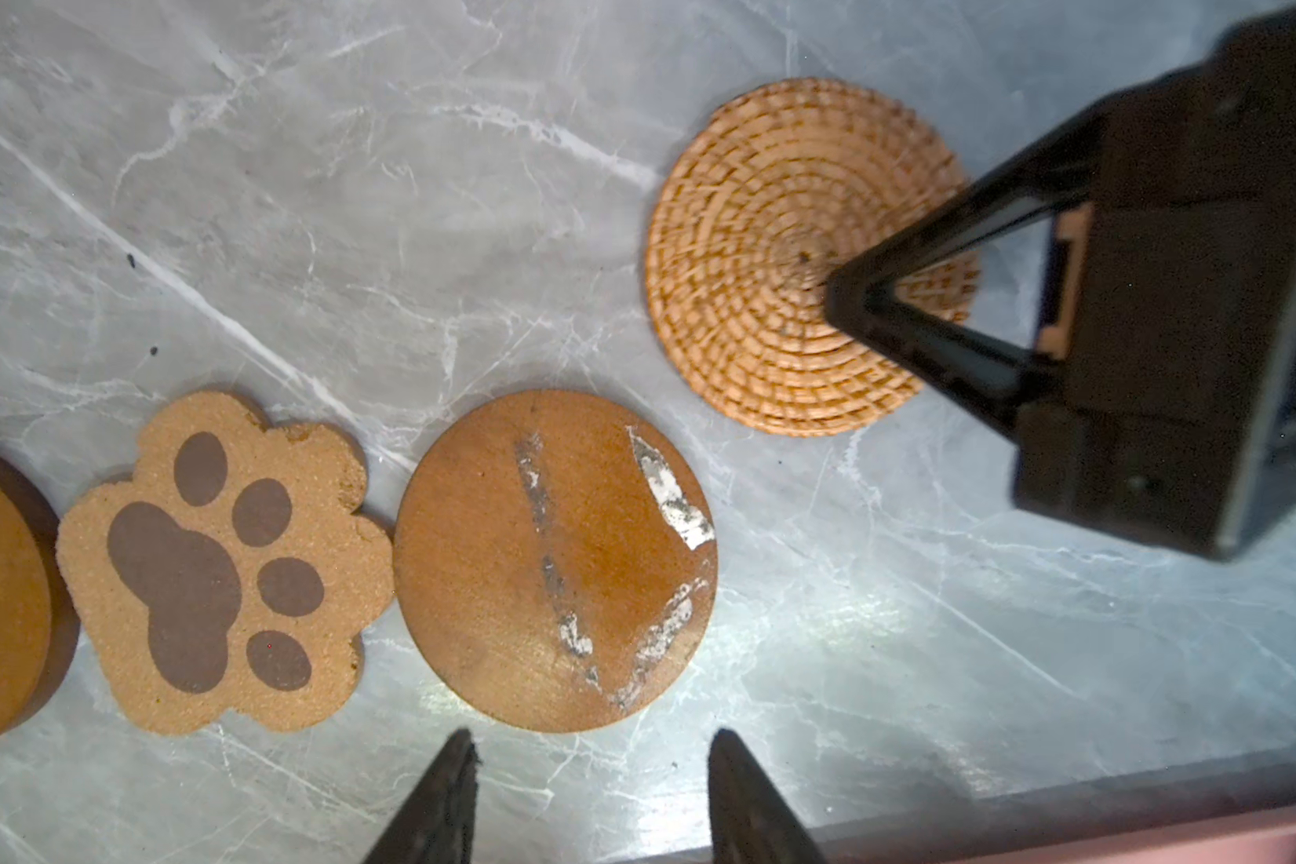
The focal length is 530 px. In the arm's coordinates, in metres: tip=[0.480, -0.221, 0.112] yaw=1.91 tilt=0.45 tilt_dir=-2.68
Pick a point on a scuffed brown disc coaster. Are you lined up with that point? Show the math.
Scuffed brown disc coaster: pixel (551, 562)
Going straight down, the gripper lands at: (602, 621)
Error right in the picture ≈ -0.018 m
Error up in the picture ≈ 0.018 m
Picture right, in the arm's axes = (cos(yaw), sin(yaw)) = (cos(1.91), sin(1.91)) = (-0.333, 0.943)
Picture up, in the arm's axes = (-sin(yaw), cos(yaw)) = (-0.943, -0.333)
Move = error right × picture right + error up × picture up = -0.018 × (-0.333, 0.943) + 0.018 × (-0.943, -0.333) = (-0.011, -0.023) m
New position = tip + move = (0.480, -0.221) + (-0.011, -0.023) = (0.469, -0.244) m
Length of the move = √((-0.011)² + (-0.023)²) = 0.025 m
Lined up (within 0.02 m)? 0.025 ≥ 0.02, so no
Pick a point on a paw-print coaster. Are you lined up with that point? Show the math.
Paw-print coaster: pixel (218, 562)
Going straight down, the gripper lands at: (602, 621)
Error right in the picture ≈ -0.139 m
Error up in the picture ≈ 0.016 m
Picture right, in the arm's axes = (cos(yaw), sin(yaw)) = (cos(1.91), sin(1.91)) = (-0.333, 0.943)
Picture up, in the arm's axes = (-sin(yaw), cos(yaw)) = (-0.943, -0.333)
Move = error right × picture right + error up × picture up = -0.139 × (-0.333, 0.943) + 0.016 × (-0.943, -0.333) = (0.031, -0.136) m
New position = tip + move = (0.480, -0.221) + (0.031, -0.136) = (0.511, -0.357) m
Length of the move = √(0.031² + (-0.136)²) = 0.139 m
Lined up (within 0.02 m)? 0.139 ≥ 0.02, so no
